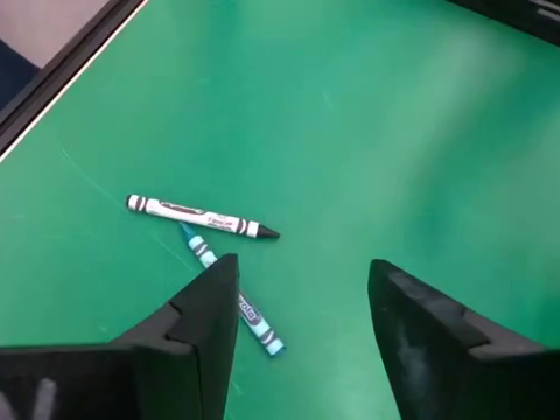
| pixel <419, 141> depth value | 27.4 centimeters |
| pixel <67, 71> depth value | 26.1 centimeters |
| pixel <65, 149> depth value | 23.6 centimeters |
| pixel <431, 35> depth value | 31.8 centimeters |
